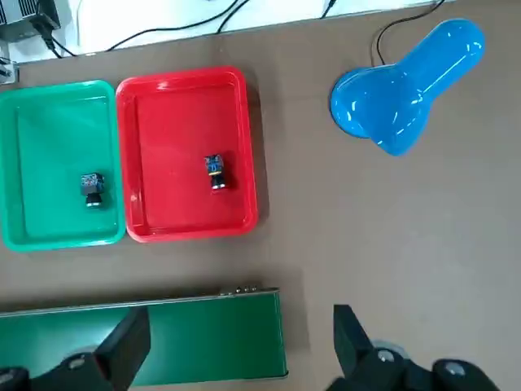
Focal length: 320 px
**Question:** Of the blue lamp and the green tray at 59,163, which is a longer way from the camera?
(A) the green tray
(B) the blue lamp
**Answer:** A

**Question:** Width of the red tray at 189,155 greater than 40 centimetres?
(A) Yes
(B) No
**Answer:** B

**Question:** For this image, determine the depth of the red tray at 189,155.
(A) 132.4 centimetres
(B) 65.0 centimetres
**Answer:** B

